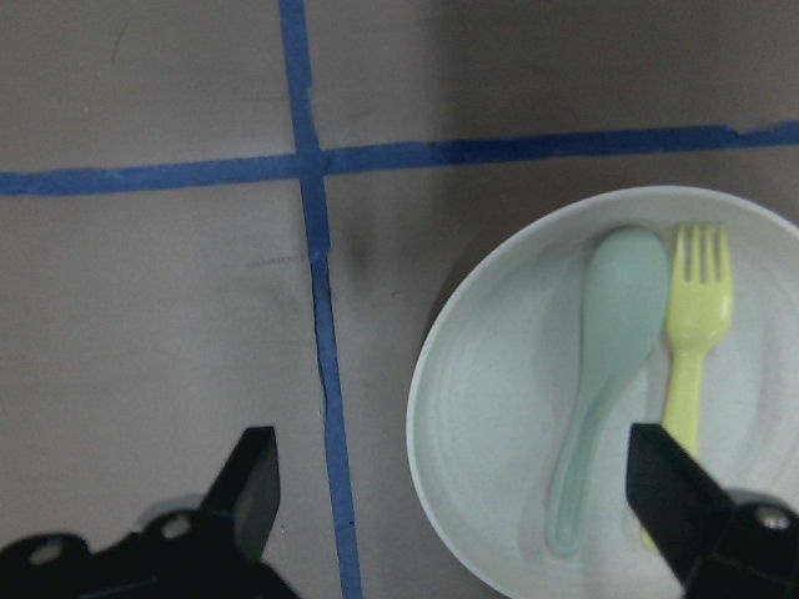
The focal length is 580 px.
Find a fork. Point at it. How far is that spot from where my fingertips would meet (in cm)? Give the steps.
Where the fingertips would meet: pixel (451, 439), depth ≈ 15.9 cm
Fork: pixel (700, 302), depth ≈ 23.7 cm
Forward = object depth − fingertip depth = 23.7 − 15.9 = 7.8 cm
Right of the fingertips ≈ 10.7 cm
Down from the fingertips ≈ -3.7 cm
Total distance = √(forward² + right² + down²) = √(7.8² + 10.7² + (-3.7)²) = 13.7 cm
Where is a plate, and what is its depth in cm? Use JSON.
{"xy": [495, 374], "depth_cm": 26.5}
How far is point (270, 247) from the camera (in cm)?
24.6
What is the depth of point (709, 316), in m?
0.238
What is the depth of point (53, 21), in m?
0.221
